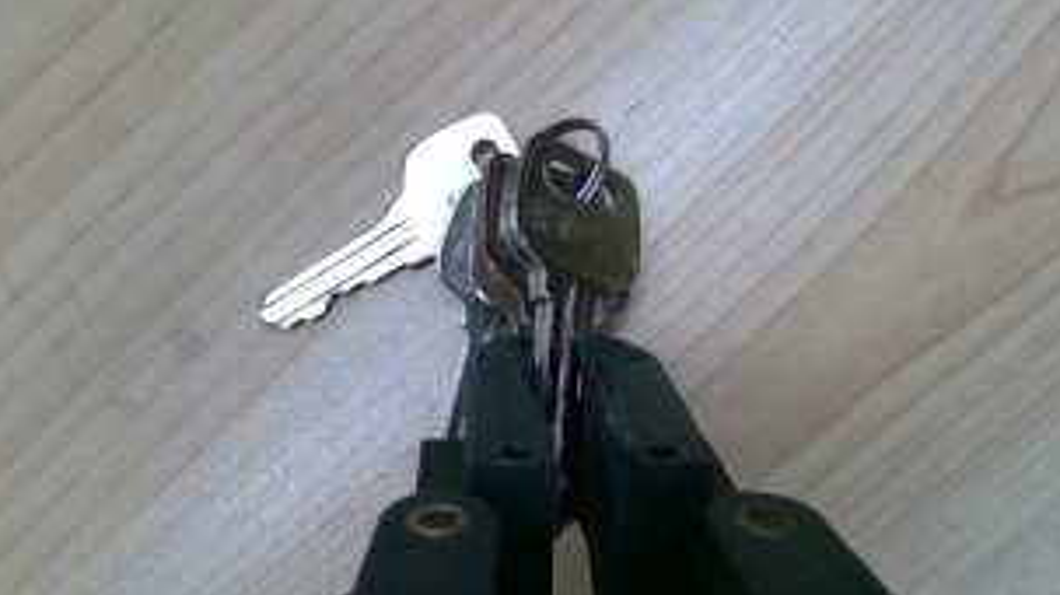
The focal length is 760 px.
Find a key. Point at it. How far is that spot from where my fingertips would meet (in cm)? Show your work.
Where the fingertips would meet: at (541, 407), depth ≈ 11.4 cm
Key: at (400, 243), depth ≈ 12.8 cm
Ahead = object depth − fingertip depth = 12.8 − 11.4 = 1.4 cm
Right of the fingertips ≈ -2.2 cm
Down from the fingertips ≈ -2.7 cm
Straight-line distance = √(ahead² + right² + down²) = √(1.4² + (-2.2)² + (-2.7)²) = 3.8 cm
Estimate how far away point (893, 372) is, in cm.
11.6
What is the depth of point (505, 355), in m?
0.098
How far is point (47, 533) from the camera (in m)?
0.133
